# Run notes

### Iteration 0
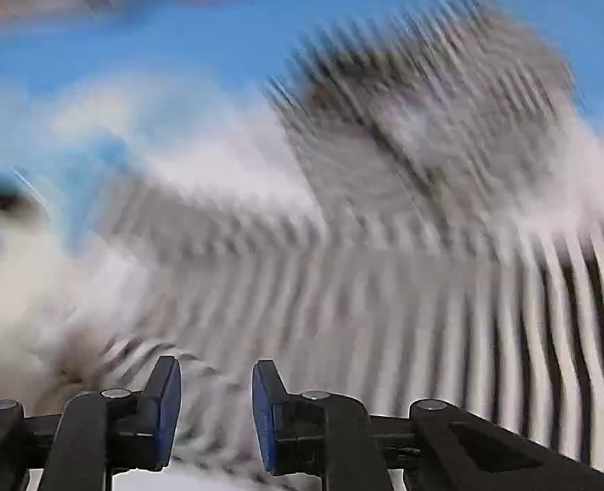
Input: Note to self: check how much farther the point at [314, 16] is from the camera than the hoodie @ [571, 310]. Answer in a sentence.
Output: How much farther the point at [314, 16] is than the hoodie @ [571, 310] from the camera: 33.9 centimeters.

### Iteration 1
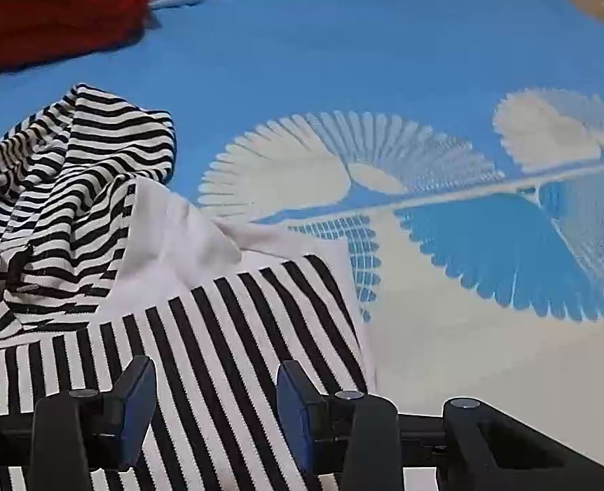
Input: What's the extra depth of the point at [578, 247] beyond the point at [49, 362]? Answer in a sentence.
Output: Relative to the camera, the point at [578, 247] is deeper than the point at [49, 362] by 9.7 centimeters.

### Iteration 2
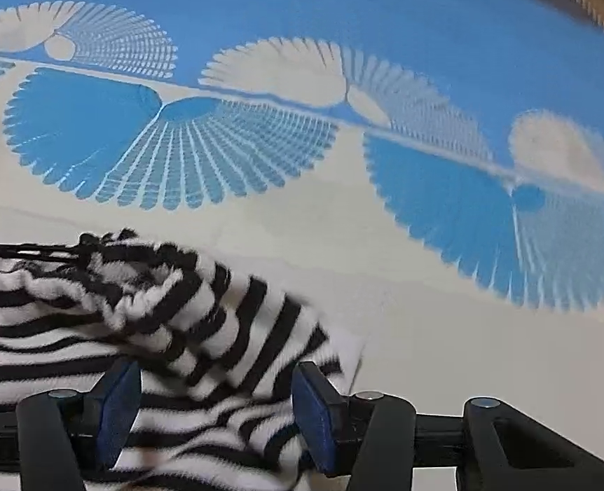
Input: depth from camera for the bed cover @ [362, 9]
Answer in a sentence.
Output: From the viewpoint of this photo, the bed cover @ [362, 9] is 64.9 centimeters away.
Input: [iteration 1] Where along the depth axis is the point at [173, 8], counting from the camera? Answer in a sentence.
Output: Looking through the camera, the point at [173, 8] is about 80.2 centimeters away.

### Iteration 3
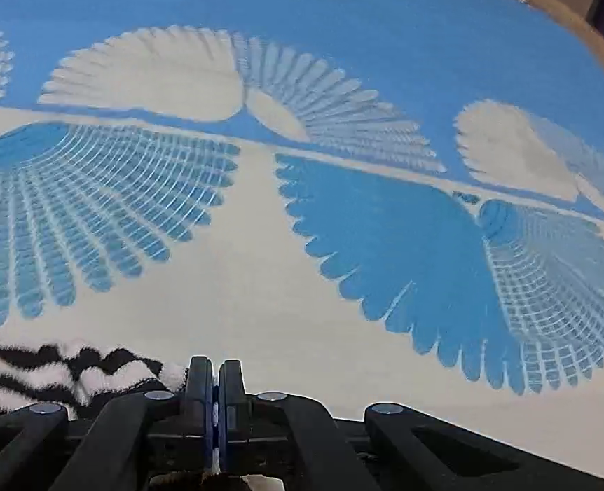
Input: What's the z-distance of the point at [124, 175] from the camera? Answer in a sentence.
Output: Relative to the camera, the point at [124, 175] sits at a depth of 25.7 centimeters.
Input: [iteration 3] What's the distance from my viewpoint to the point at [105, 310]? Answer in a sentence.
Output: Looking through the camera, the point at [105, 310] is about 19.9 centimeters away.
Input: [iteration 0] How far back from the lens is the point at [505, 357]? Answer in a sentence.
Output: Looking through the camera, the point at [505, 357] is about 26.1 centimeters away.
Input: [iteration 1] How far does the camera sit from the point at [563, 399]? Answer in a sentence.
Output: Seen from the camera, the point at [563, 399] lies at a depth of 28.8 centimeters.
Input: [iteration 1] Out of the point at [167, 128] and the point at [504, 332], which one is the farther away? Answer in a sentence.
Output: As for the point at [167, 128] and the point at [504, 332], the farther away is the point at [167, 128].
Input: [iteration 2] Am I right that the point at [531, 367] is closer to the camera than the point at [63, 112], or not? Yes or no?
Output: Yes.
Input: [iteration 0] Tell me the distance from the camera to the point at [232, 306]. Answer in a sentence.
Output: From where the picture was taken, the point at [232, 306] is about 31.5 centimeters away.
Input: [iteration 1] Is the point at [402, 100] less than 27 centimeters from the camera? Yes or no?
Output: No.
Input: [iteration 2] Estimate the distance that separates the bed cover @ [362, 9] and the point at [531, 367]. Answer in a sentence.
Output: The bed cover @ [362, 9] and the point at [531, 367] sit about 52.5 centimeters from each other.
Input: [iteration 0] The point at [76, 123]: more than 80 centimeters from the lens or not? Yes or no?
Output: No.
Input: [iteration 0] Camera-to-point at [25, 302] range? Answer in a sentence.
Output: The distance between the lens and the point at [25, 302] is 34.2 centimeters.
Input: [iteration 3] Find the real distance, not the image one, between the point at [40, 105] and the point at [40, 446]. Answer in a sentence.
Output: The actual distance between the point at [40, 105] and the point at [40, 446] is close to 26.2 centimeters.
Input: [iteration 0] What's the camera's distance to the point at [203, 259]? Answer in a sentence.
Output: The camera is separated from the point at [203, 259] by 34.3 centimeters.
